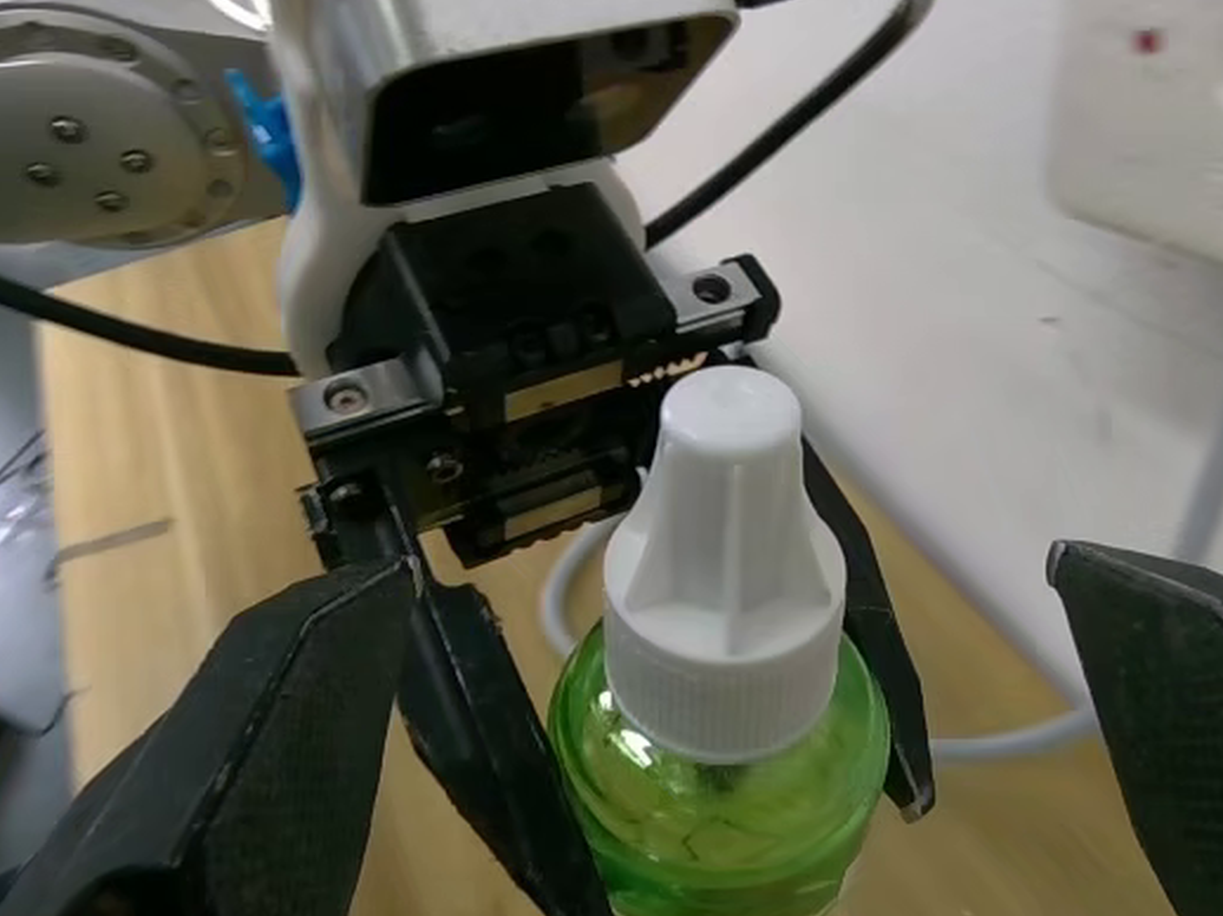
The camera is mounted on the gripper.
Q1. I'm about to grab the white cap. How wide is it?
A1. 2.6 centimeters

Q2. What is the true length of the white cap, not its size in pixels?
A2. 4.2 centimeters

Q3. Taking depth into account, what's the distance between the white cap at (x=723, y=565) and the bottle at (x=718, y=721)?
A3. 1.8 centimeters

